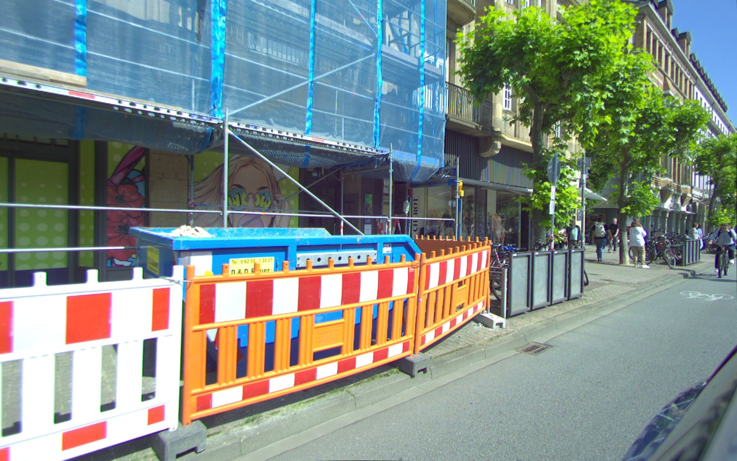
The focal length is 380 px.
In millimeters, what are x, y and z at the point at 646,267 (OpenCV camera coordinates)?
(9885, 1398, 13310)

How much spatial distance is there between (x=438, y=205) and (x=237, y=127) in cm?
893

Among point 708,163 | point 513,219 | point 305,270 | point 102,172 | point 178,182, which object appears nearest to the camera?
point 305,270

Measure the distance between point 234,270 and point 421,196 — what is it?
389 inches

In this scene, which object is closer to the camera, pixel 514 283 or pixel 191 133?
pixel 191 133

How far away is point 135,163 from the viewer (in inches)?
261

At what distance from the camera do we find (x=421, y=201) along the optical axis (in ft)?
41.0

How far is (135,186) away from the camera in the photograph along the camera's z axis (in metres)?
6.61

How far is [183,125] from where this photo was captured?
5156mm

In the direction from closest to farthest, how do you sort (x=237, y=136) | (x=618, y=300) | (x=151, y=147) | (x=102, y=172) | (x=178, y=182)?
1. (x=151, y=147)
2. (x=237, y=136)
3. (x=102, y=172)
4. (x=178, y=182)
5. (x=618, y=300)

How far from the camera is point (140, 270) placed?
7.22ft

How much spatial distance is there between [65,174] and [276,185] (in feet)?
12.0

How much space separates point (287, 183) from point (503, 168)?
893cm

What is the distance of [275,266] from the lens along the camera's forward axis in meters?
3.44

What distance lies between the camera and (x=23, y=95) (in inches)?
159

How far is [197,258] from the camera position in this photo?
3.00m

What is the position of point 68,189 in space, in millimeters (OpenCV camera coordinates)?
(-4996, -602, 6455)

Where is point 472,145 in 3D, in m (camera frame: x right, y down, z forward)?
(3.63, -2.60, 12.73)

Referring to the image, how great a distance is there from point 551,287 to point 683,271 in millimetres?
9178

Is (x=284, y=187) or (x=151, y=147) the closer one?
(x=151, y=147)

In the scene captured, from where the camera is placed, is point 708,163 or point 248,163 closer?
point 248,163

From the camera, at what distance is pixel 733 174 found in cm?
2872

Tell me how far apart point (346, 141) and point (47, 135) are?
4.23 meters
